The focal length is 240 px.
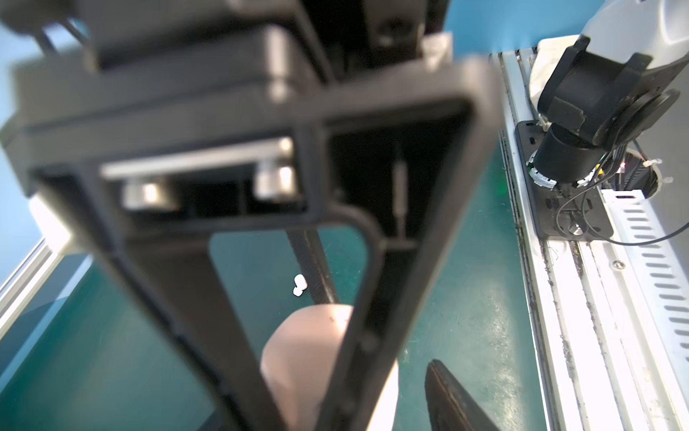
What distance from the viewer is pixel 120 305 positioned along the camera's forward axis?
1.309 feet

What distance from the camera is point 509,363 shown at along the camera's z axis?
0.813 ft

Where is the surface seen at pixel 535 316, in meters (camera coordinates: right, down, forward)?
(0.215, 0.077, 0.263)

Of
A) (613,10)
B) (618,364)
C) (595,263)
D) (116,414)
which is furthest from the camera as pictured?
(116,414)

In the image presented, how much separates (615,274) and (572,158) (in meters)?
0.127

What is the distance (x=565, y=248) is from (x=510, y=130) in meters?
0.201

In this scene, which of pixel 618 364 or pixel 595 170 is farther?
pixel 595 170

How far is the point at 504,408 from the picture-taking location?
23.1 centimetres

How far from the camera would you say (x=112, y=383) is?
334mm

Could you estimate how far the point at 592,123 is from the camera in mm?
226

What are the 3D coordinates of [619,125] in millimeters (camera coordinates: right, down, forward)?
(255, -99, 221)

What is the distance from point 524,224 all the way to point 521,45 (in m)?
0.395

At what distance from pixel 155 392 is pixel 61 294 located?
300 mm

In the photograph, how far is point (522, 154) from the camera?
0.351 meters

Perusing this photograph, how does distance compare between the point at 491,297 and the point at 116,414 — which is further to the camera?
the point at 116,414

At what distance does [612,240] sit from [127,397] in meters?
0.629

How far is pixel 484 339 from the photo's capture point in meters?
0.262

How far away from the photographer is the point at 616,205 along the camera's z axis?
29.8 centimetres

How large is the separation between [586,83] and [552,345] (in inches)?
9.31

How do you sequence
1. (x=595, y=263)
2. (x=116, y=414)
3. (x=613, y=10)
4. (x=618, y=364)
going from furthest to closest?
(x=116, y=414) > (x=595, y=263) > (x=618, y=364) > (x=613, y=10)

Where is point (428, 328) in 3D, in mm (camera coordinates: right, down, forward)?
(103, 95, 280)

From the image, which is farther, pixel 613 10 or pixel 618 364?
pixel 618 364

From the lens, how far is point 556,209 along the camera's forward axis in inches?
11.81
